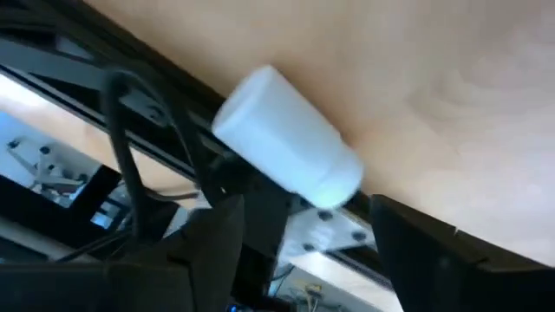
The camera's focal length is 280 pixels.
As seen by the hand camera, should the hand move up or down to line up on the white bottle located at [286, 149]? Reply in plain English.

Up from the camera's view.

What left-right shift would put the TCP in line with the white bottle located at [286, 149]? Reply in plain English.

Around 0.3 inches left.

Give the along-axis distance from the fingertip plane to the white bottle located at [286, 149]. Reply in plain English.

Roughly 0.9 inches.

